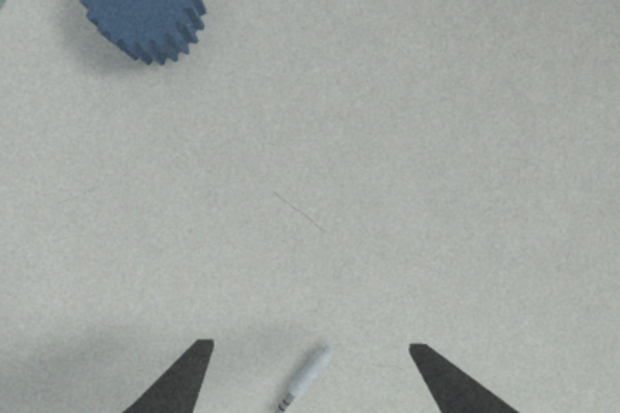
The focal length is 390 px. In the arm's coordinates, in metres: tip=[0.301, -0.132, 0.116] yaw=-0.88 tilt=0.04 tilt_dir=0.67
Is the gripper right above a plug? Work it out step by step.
Plug: pixel (306, 377)
Spot straight below the gripper: (305, 309)
Error right in the image ≈ 0.001 m
Error up in the image ≈ -0.028 m
Image right, in the arm's axes = (cos(yaw), sin(yaw)) = (cos(-0.88), sin(-0.88)) = (0.637, -0.771)
Image up, in the arm's axes = (-sin(yaw), cos(yaw)) = (0.771, 0.637)
Move = error right · image right + error up · image up = 0.001 · (0.637, -0.771) + (-0.028) · (0.771, 0.637) = (-0.021, -0.019) m
Goal = tip + move = (0.301, -0.132) + (-0.021, -0.019) = (0.280, -0.151) m
Length of the move = √((-0.021)² + (-0.019)²) = 0.028 m
Lined up (within 0.02 m)? 0.028 ≥ 0.02, so no
